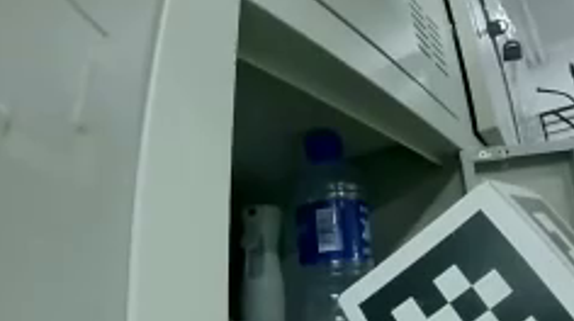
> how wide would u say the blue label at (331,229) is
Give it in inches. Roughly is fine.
2 inches
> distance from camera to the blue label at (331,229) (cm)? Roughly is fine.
28 centimetres
